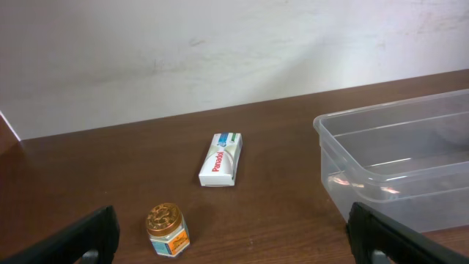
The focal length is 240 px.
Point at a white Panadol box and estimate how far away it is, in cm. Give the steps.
Position in the image: (217, 175)
Endpoints: (206, 156), (237, 162)
Size in pixels = √((237 − 206)² + (162 − 156)²) = 32 px
True size ≈ 5.0 cm
Distance from the camera = focal length × true size / size in pixels = 240 × 5.0 / 32 = 37.5 cm
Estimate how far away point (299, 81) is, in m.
0.61
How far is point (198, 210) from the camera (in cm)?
32.9
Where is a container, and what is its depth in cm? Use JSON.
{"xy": [394, 144], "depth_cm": 33.9}
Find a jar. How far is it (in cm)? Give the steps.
Position in the image: (166, 227)
Endpoints: (149, 237), (185, 224)
Size in pixels = √((185 − 149)² + (237 − 224)²) = 38 px
True size ≈ 3.9 cm
Distance from the camera = focal length × true size / size in pixels = 240 × 3.9 / 38 = 24.6 cm
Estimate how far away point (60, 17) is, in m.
0.50
